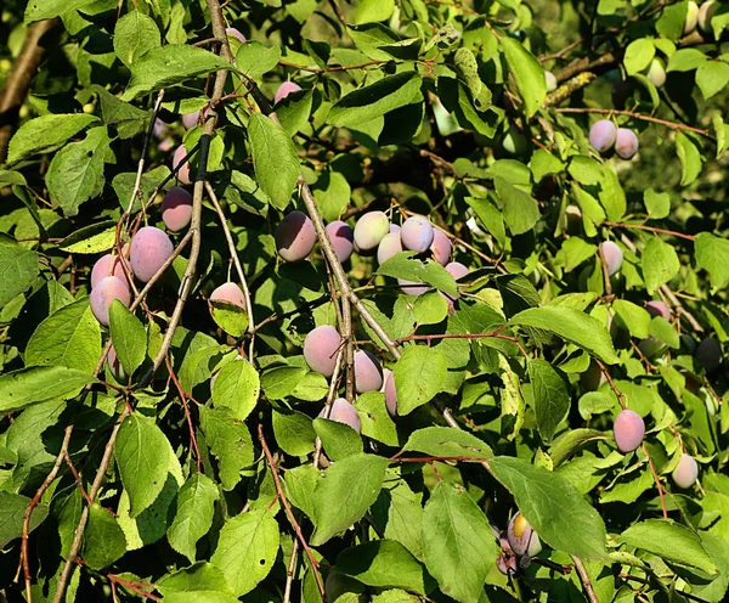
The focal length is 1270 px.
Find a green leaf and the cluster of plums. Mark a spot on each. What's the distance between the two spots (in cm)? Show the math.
Green leaf: pixel (553, 508), depth ≈ 65.0 cm
Cluster of plums: pixel (516, 545), depth ≈ 87.2 cm
Offset across the image ≈ 6.2 cm
Depth offset = 87.2 − 65.0 = 22.2 cm
Distance = √(offset across the image² + depth offset²) = √(6.2² + 22.2²) = 23.0 cm
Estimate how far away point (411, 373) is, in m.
0.724
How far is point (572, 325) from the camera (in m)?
0.731
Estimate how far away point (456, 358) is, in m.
0.799
